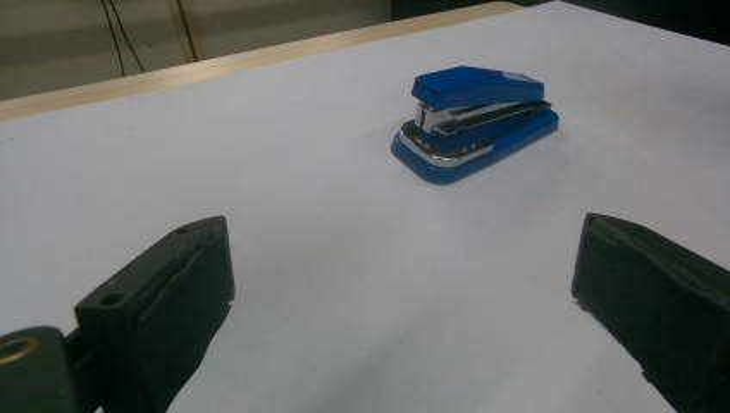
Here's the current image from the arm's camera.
The spot at 262,252 and the stapler @ 477,121: which one is nearer to the camera?
The spot at 262,252
Find the real distance, not the image one, between the spot at 190,123 and the stapler @ 477,121.
0.216 m
Determine whether the spot at 572,343 or the spot at 448,64 is closer to the camera.
The spot at 572,343
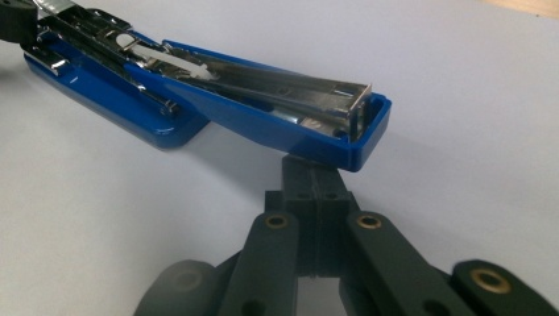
The spot at 44,271 and the raised blue cover @ 297,121: which one is nearer to the camera?
The raised blue cover @ 297,121
Find the real distance, not the image one, between the spot at 415,91 and the raised blue cover @ 297,121.
0.107 m
Determine whether the spot at 33,258 or the spot at 15,19 is closer to the camera.
The spot at 33,258
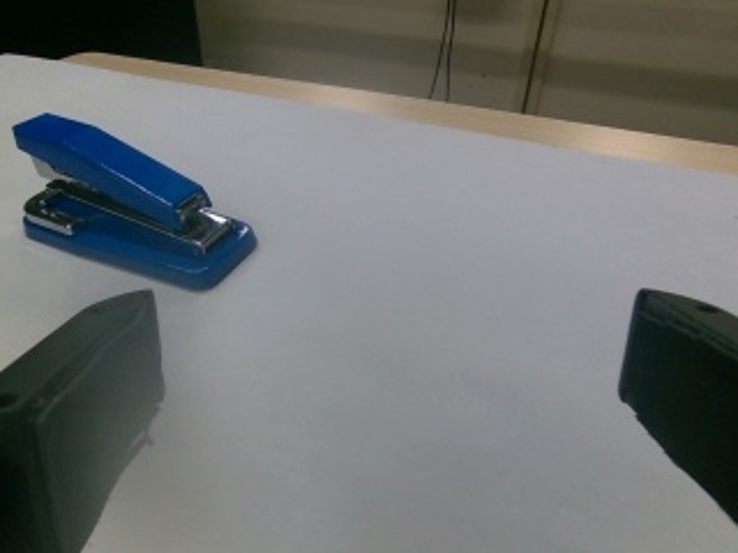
The spot at 455,358 and the stapler @ 127,201: which one is nearer to the camera?
The spot at 455,358
Find the real distance, not the image one, between the stapler @ 127,201 and the spot at 217,187.
0.080 m
Determine whether the spot at 261,309 or the spot at 723,67 is closer to the camera.
The spot at 261,309
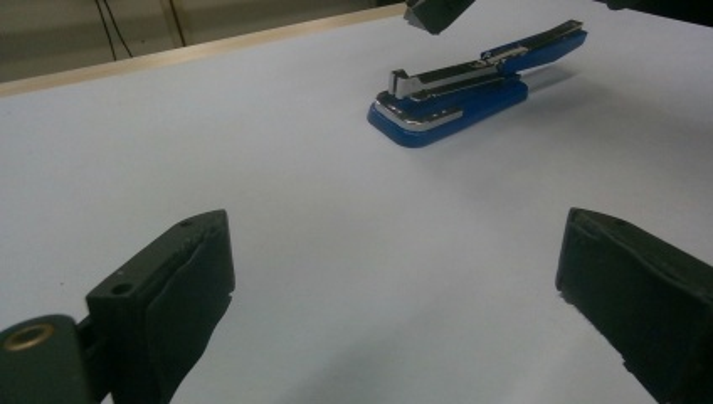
The spot at 359,276 and the blue stapler @ 471,90: which one is nearer to the camera?
The spot at 359,276
Find the real distance, not the image one, between the spot at 486,204 and the blue stapler @ 471,90.
0.107 m
Determine whether the spot at 222,335 or the spot at 337,61 is closer to the camera.
The spot at 222,335
